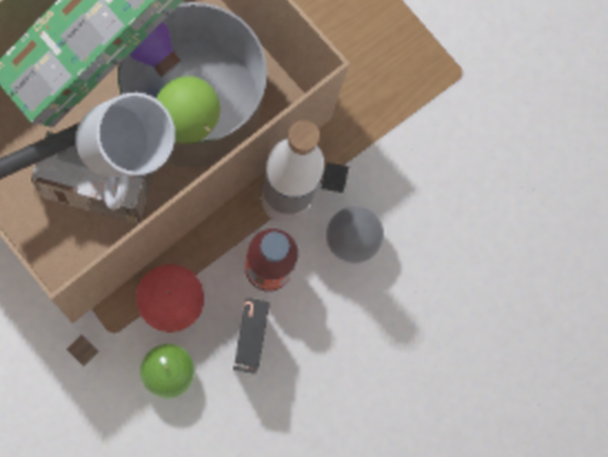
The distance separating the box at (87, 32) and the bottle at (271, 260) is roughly thirty-one centimetres.
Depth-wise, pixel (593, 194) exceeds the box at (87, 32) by twenty-three centimetres.
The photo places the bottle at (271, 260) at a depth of one hundred ten centimetres.
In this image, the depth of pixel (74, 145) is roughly one hundred thirteen centimetres.
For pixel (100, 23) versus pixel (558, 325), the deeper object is pixel (558, 325).
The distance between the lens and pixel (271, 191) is one hundred fourteen centimetres.
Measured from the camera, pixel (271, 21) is one hundred nineteen centimetres away.
